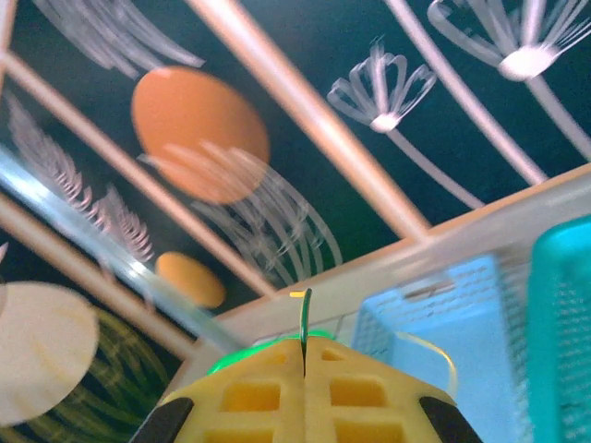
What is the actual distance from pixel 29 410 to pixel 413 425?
833mm

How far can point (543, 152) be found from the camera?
1.299 feet

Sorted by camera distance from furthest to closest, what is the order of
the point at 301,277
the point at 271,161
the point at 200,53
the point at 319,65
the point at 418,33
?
1. the point at 301,277
2. the point at 271,161
3. the point at 200,53
4. the point at 319,65
5. the point at 418,33

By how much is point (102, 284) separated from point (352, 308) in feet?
1.804

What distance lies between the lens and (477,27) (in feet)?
1.127

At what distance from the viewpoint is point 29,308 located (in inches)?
27.77

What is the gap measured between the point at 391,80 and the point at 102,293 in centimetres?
73.5

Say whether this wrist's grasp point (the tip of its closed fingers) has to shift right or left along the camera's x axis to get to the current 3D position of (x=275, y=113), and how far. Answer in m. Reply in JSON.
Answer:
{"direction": "left", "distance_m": 0.028}

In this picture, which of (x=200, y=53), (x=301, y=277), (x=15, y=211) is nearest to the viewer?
(x=200, y=53)

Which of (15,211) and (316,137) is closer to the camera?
(316,137)

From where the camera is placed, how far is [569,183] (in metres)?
0.406

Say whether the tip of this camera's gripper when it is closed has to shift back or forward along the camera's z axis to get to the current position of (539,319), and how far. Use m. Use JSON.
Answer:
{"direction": "forward", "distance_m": 0.219}

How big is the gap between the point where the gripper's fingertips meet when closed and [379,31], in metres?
0.377

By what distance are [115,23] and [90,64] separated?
9.3 centimetres

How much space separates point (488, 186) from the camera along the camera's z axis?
44.4 cm

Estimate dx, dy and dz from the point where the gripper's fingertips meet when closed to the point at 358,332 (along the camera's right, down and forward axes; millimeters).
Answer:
(89, 120, 430)

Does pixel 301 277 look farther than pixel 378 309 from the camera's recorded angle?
Yes

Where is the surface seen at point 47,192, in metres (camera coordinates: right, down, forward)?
(-0.541, -0.072, 0.789)

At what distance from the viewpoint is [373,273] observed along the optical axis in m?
0.612

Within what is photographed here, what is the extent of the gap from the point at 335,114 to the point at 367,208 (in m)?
0.146

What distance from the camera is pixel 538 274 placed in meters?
0.345

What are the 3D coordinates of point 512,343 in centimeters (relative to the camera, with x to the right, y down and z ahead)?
(21.3, 11.6, 35.5)

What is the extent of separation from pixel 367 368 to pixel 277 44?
42.1 centimetres

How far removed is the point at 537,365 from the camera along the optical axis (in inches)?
11.28

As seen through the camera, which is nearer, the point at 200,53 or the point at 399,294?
the point at 200,53

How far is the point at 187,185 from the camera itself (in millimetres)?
628

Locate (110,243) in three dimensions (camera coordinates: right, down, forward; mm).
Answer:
(-422, 41, 827)
